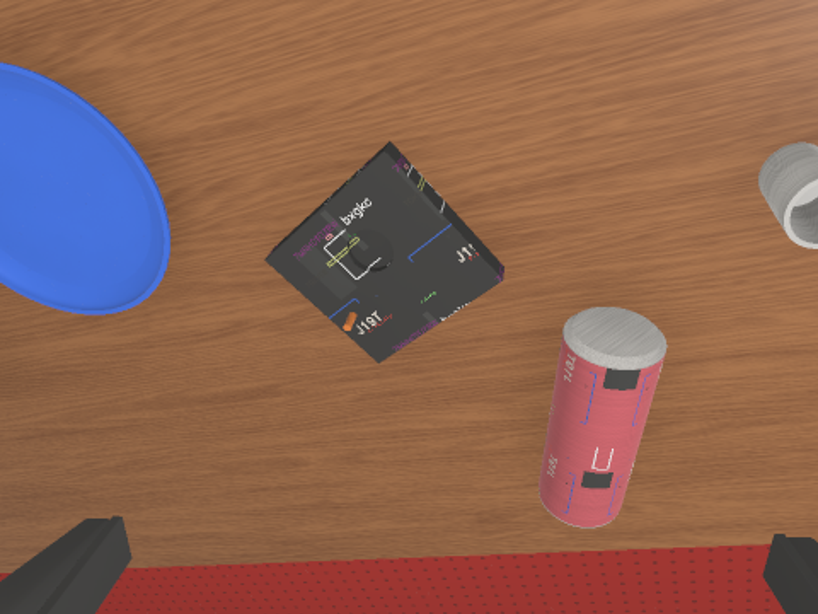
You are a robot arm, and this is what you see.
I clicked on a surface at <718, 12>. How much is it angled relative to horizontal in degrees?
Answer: 0°
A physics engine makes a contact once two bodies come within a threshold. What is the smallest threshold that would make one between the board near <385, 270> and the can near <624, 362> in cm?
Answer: 4 centimetres
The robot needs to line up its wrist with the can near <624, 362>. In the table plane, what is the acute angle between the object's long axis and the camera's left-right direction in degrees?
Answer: 89°
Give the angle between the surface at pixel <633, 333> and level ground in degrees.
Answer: 90°
